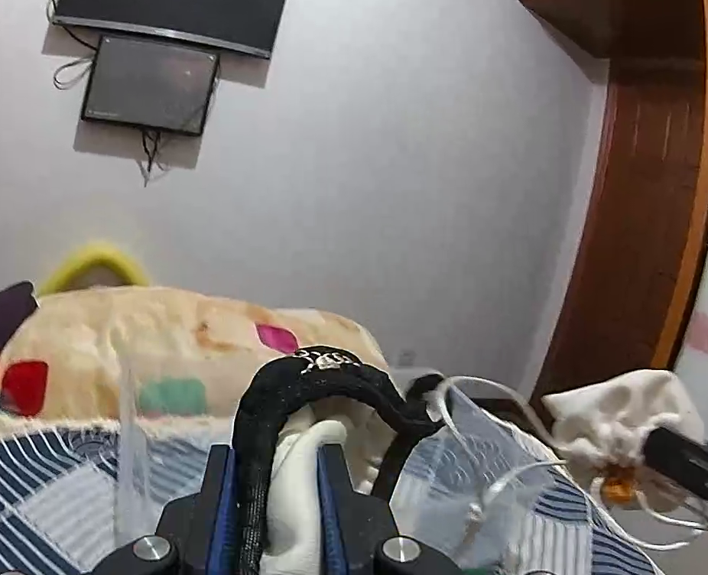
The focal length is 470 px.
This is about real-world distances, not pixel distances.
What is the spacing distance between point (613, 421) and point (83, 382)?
62.5 cm

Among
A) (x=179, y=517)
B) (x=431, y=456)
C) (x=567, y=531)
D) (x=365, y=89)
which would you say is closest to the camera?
(x=179, y=517)

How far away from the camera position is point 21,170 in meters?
1.209

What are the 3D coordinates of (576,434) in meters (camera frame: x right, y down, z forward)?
(0.104, 0.063, 0.191)

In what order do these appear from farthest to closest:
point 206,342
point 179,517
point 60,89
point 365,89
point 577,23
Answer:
point 577,23, point 365,89, point 60,89, point 206,342, point 179,517

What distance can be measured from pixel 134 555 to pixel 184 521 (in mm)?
16

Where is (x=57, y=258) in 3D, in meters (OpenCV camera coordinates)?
(-0.970, -0.122, 1.336)

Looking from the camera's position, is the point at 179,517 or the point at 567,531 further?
the point at 567,531

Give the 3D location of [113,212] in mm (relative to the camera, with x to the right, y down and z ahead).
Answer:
(-779, -267, 1393)

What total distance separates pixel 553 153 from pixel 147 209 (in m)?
1.924

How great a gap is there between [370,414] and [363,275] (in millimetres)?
1755

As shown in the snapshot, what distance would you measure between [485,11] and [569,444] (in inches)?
85.54

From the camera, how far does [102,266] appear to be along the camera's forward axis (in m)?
1.394

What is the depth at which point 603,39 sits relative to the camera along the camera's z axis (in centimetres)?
195.9

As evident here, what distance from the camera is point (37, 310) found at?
66.6 centimetres

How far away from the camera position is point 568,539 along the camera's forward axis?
0.307 m

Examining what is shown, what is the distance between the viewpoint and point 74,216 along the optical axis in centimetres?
133.2

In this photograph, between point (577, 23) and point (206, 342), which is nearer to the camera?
point (206, 342)

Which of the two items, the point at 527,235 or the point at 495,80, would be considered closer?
the point at 495,80

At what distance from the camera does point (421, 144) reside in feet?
6.060

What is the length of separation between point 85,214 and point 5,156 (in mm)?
352

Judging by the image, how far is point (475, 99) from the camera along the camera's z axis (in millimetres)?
1910

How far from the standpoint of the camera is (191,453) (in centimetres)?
32.4
